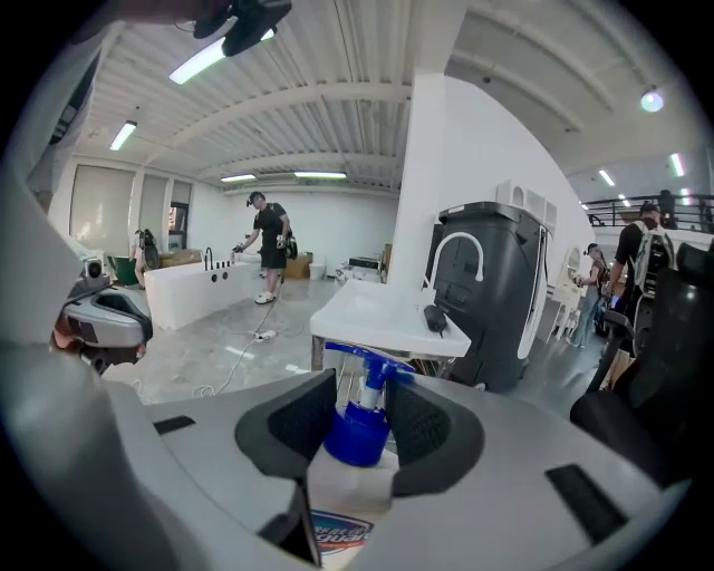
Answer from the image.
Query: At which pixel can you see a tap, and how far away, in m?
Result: column 481, row 255, 0.64 meters
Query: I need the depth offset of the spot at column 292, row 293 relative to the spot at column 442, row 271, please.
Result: 2.49 meters
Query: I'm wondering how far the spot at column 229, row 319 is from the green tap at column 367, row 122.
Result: I can't spot any green tap.
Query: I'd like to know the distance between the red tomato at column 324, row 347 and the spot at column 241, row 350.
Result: I don't see a red tomato.
